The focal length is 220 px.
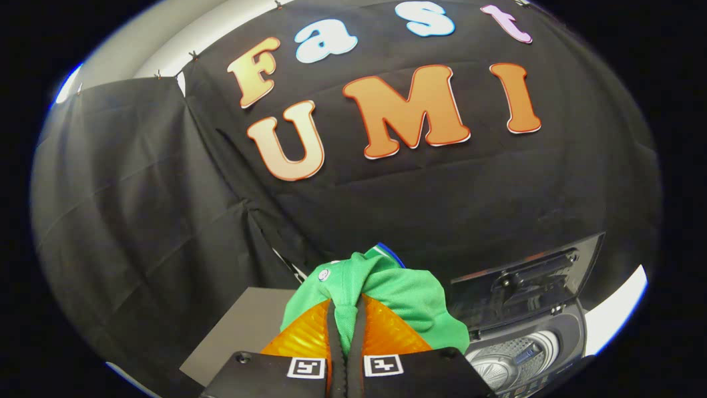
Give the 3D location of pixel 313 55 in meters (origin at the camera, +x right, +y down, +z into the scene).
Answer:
(-0.140, -0.616, 0.631)

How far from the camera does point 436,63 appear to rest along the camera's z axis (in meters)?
0.560

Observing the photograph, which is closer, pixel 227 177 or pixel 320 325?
pixel 320 325

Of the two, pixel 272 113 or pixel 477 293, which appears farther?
pixel 272 113

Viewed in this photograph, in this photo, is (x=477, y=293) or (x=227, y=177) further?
(x=227, y=177)

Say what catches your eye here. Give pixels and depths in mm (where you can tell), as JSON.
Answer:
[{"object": "small washing machine", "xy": [524, 355]}, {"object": "green garment", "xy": [398, 295], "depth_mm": 127}, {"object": "white strip", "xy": [618, 312]}]

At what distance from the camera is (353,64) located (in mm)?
625

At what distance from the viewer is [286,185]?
91.8cm

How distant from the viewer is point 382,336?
0.084 metres

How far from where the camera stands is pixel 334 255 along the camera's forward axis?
3.439 feet

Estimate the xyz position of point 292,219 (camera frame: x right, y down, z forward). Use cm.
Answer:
(-28.9, 10.9, 100.9)

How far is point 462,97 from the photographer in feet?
1.954

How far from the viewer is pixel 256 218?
3.283 feet

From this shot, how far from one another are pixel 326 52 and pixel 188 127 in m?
0.728

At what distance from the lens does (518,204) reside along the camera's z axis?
0.689 meters

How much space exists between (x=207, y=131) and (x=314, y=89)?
22.97 inches

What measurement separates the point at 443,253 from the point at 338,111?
77.3 centimetres

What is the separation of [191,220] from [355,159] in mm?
739
